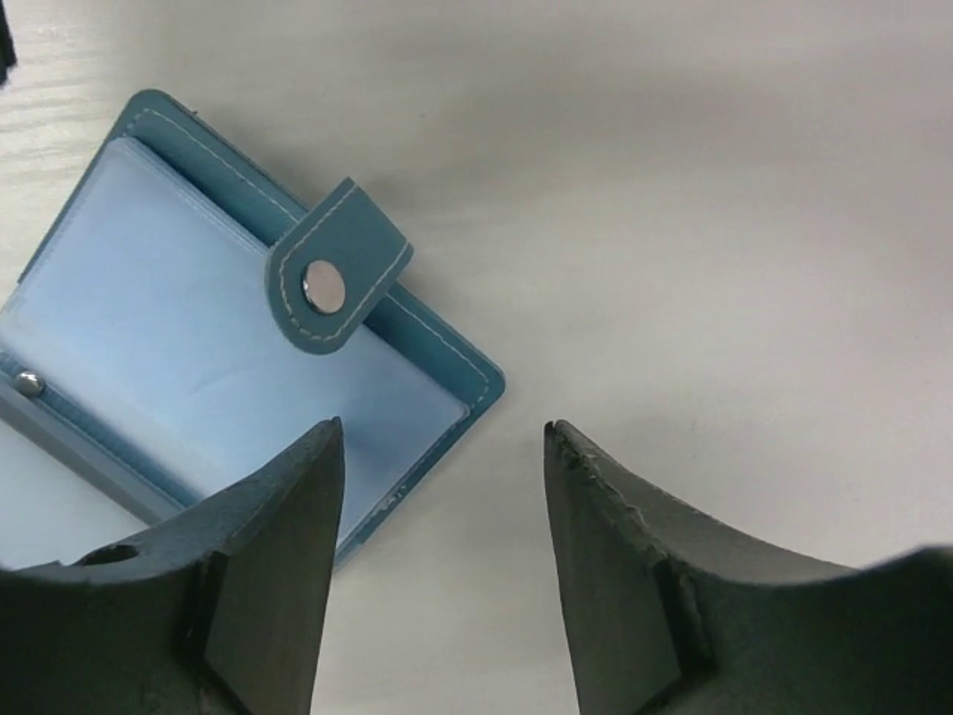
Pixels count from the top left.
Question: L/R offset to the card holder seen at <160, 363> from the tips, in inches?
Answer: 2.6 inches to the left

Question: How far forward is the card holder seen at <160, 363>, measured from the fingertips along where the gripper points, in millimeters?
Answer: Roughly 13 millimeters

